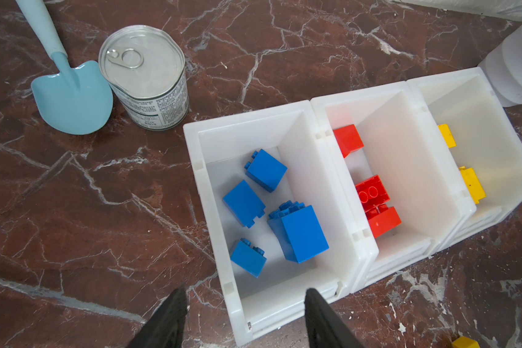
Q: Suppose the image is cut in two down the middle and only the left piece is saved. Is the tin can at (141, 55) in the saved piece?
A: Yes.
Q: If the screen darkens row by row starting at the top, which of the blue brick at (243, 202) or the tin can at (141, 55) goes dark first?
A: The tin can.
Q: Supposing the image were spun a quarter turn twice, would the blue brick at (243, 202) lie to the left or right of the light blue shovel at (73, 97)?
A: Left.
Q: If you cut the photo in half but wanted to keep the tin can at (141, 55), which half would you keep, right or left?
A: Left.
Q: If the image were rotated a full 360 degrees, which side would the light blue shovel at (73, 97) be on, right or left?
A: Left.
